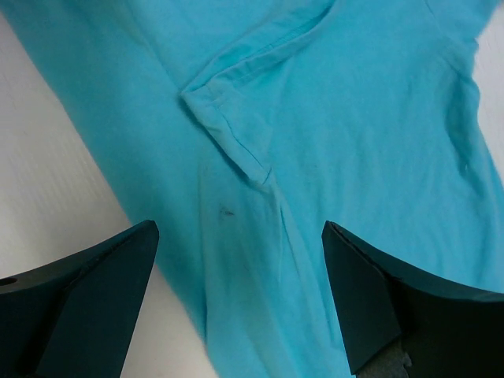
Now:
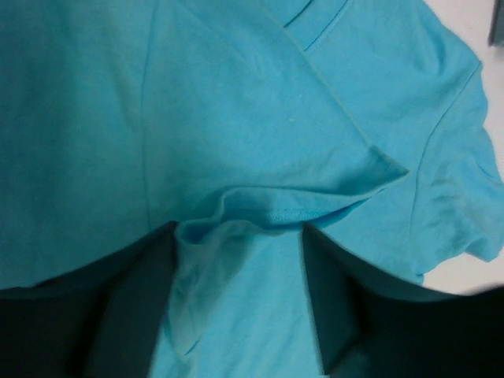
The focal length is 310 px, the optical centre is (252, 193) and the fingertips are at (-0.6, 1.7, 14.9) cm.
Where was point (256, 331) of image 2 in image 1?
[323, 159]
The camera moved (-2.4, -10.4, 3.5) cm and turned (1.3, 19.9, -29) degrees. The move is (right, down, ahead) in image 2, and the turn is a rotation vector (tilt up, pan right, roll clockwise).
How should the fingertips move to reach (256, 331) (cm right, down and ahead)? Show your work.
Same point in image 1: (323, 159)
Lens distortion: small
Corrected for the turn = (323, 159) rotated by (-1.3, -19.9, 29) degrees = (224, 178)
Disparity in y = 178 - 331 = -153 px
Pixels from centre = 178 - 193 = -15 px
Depth = (focal length · move down - pixels from centre · move ahead) / disparity = (310 · (-10.4) - (-15) · 3.5) / (-153) = (-3224 - (-52.5)) / (-153) = -3171.5 / (-153) = 20.7 cm
Right of the camera = (x - centre x) · depth / focal length = (256 - 252) · 20.7 / 310 = 0.3 cm
Down from the camera = (y - centre y) · depth / focal length = (331 - 193) · 20.7 / 310 = 9.2 cm
From the fingertips = (right, down, depth) - fingertips = (0.3, 9.2, 20.7) - (-0.6, 1.7, 14.9) = (0.9, 7.5, 5.8) cm
If I closed now, would that point be between the fingertips? no
